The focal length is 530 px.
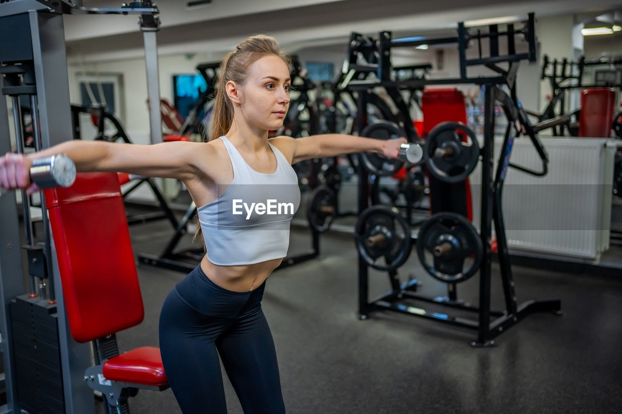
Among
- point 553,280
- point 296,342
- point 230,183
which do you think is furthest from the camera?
point 553,280

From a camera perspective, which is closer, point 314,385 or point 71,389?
point 71,389

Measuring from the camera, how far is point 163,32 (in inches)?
280

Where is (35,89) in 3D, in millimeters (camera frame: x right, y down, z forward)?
(-910, -389, 1754)

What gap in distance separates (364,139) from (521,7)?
3.33m

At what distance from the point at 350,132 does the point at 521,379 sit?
335cm

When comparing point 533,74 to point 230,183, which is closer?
point 230,183

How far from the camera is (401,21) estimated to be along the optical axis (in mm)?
5098

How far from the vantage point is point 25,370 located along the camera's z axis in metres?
2.04

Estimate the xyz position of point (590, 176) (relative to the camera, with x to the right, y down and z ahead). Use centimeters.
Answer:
(217, -24, 411)

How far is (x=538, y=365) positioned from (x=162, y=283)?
2762 mm

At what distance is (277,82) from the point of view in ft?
4.30

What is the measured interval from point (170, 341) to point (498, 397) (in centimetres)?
167

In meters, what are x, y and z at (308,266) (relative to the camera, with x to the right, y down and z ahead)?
(-0.02, 0.51, 4.57)

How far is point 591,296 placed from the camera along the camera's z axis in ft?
12.2

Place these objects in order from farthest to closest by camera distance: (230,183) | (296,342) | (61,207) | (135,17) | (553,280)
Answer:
(135,17) → (553,280) → (296,342) → (61,207) → (230,183)

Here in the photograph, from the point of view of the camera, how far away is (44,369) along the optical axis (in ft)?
6.35

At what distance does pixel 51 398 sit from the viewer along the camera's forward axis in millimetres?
1923

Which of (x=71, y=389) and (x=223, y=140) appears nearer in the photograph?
(x=223, y=140)

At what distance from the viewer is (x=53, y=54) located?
5.57 feet

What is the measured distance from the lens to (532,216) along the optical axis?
4.44 m

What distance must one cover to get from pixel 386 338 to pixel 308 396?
2.63ft

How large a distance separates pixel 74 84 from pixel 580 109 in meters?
7.82
